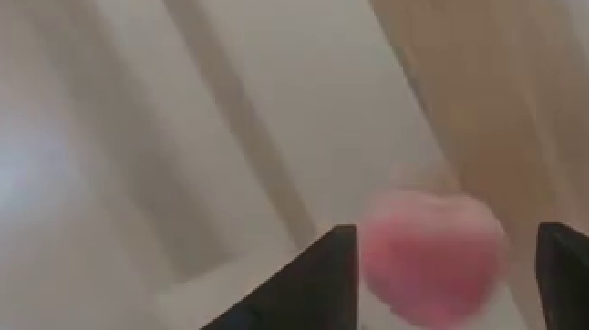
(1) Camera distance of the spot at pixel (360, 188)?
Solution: Depth: 0.140 metres.
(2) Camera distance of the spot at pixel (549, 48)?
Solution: Depth: 0.119 metres.
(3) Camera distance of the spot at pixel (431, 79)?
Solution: Depth: 0.128 metres.
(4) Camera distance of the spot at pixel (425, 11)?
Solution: Depth: 0.124 metres.
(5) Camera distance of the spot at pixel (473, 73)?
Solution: Depth: 0.125 metres.
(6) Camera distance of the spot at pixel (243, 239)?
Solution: Depth: 0.153 metres.
